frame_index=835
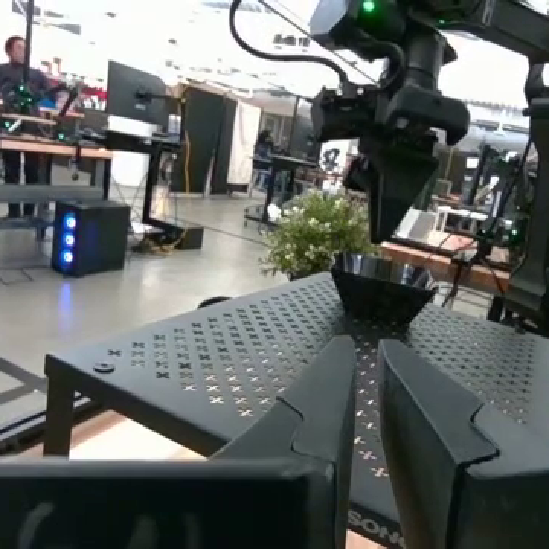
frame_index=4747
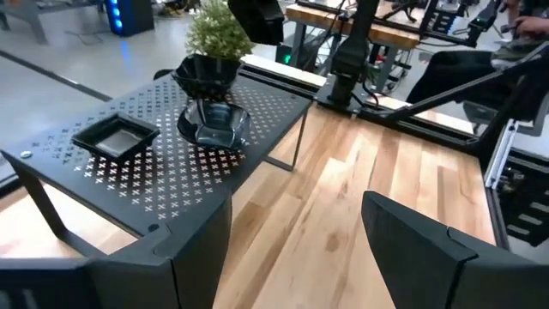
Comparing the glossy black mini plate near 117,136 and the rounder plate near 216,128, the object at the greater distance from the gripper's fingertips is the glossy black mini plate.
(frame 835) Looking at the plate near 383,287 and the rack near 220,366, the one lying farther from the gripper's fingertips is the plate.
